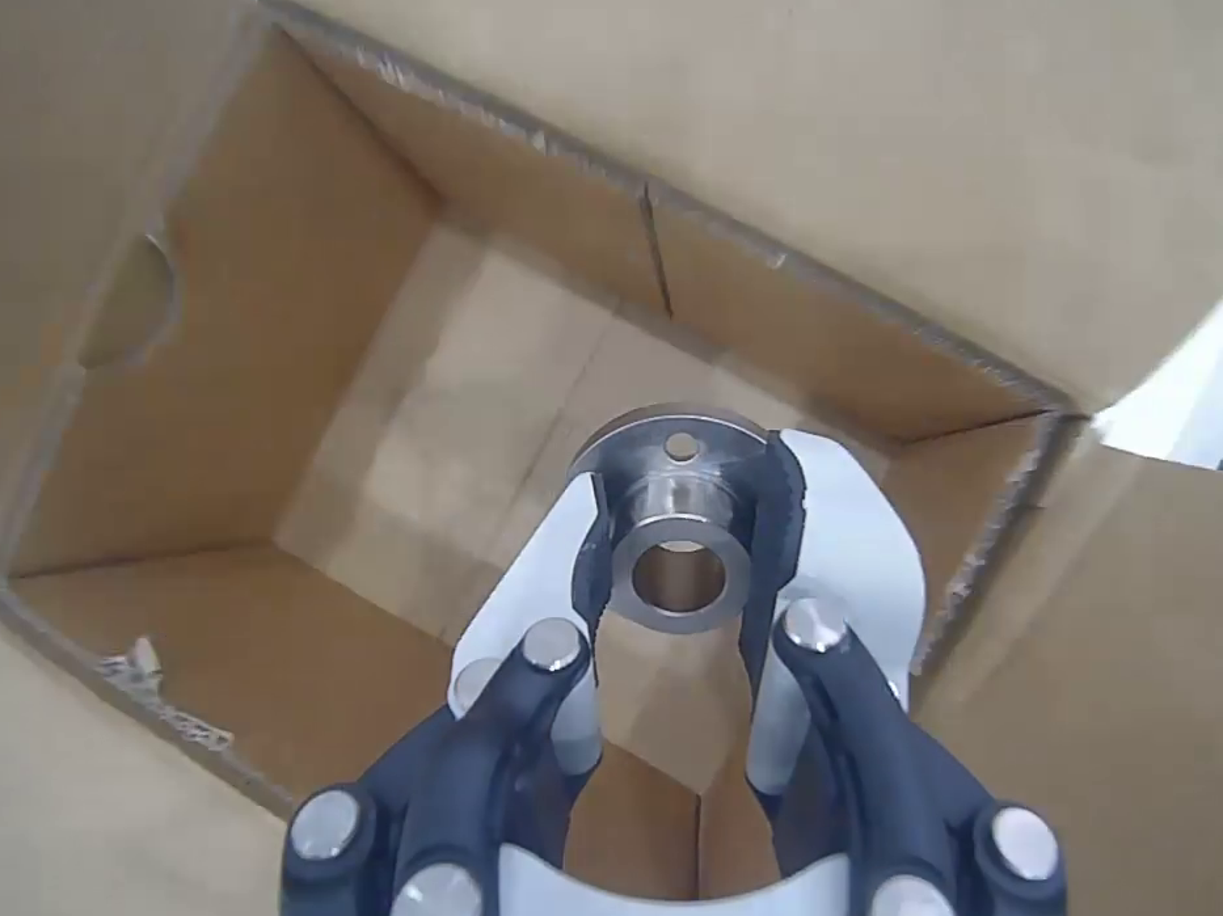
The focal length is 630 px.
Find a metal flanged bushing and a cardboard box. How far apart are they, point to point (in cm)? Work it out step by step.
Metal flanged bushing: pixel (667, 467), depth ~ 13.7 cm
Cardboard box: pixel (260, 317), depth ~ 27.8 cm
Offset in the image plane ~ 20.1 cm
Depth offset = 27.8 - 13.7 = 14.1 cm
Total distance = sqrt(offset in the image plane**2 + depth offset**2) = sqrt(20.1**2 + 14.1**2) = 24.6 cm
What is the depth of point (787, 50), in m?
0.156
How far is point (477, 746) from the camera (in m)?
0.074
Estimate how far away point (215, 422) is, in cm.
28.4
